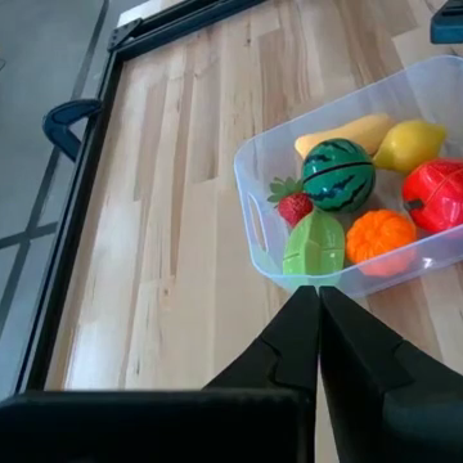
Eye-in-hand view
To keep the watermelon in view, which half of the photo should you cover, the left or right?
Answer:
left
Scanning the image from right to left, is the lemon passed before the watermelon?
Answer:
yes
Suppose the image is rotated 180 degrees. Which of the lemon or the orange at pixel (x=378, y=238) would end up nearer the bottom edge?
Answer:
the lemon
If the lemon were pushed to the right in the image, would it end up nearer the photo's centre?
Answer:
no
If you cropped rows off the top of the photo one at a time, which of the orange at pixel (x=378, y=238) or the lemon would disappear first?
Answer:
the lemon
